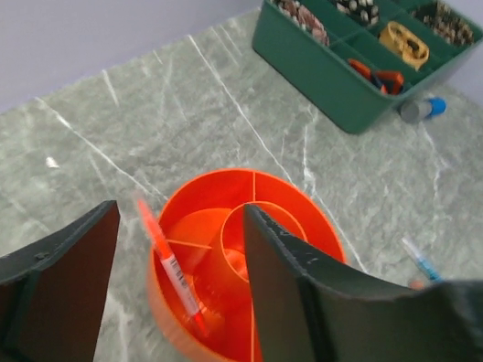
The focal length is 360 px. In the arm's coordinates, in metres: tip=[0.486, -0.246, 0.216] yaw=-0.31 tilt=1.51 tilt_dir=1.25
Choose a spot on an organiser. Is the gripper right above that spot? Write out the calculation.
Organiser: pixel (316, 68)
Going straight down, the gripper lands at: (156, 293)
Error right in the image ≈ 0.188 m
Error up in the image ≈ 0.308 m
Image right, in the arm's axes = (cos(yaw), sin(yaw)) = (cos(-0.31), sin(-0.31)) = (0.952, -0.305)
Image up, in the arm's axes = (-sin(yaw), cos(yaw)) = (0.305, 0.952)
Move = error right × image right + error up × image up = 0.188 × (0.952, -0.305) + 0.308 × (0.305, 0.952) = (0.273, 0.236) m
Goal = tip + move = (0.486, -0.246) + (0.273, 0.236) = (0.759, -0.010) m
Length of the move = √(0.273² + 0.236²) = 0.361 m
Lined up (within 0.02 m)? 0.361 ≥ 0.02, so no
